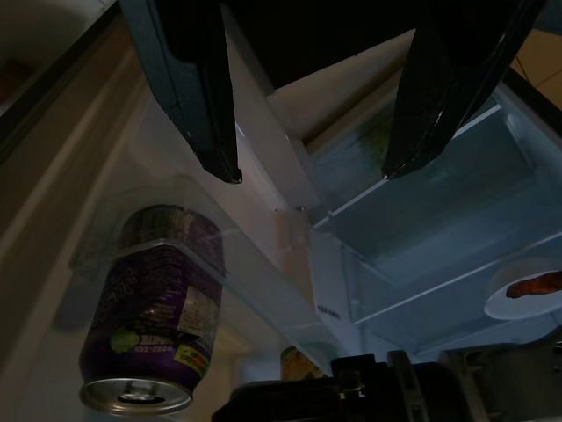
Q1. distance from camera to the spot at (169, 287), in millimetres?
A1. About 175 mm.

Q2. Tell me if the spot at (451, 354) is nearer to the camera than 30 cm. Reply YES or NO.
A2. YES.

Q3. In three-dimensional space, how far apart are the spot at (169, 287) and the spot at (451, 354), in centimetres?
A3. About 18.2 cm.

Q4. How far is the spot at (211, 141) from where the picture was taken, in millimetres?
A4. About 84 mm.

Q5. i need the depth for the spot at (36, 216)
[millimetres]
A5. About 182 mm.

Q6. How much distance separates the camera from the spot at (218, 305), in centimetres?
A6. About 20.3 cm.

